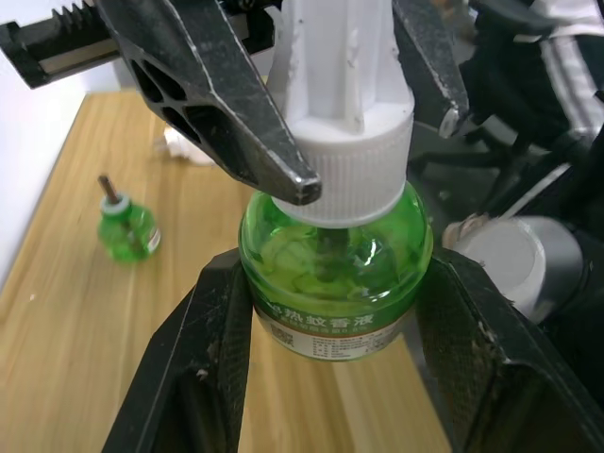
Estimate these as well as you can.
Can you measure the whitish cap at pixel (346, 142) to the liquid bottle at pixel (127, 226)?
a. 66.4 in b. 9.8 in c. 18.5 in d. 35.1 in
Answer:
b
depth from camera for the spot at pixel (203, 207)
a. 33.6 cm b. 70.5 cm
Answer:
a
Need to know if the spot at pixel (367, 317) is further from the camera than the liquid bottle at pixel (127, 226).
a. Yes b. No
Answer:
b
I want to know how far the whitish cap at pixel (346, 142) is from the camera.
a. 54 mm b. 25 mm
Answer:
a
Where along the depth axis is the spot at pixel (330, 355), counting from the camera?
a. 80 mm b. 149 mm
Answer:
a
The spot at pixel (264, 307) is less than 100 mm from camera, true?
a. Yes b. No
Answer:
a
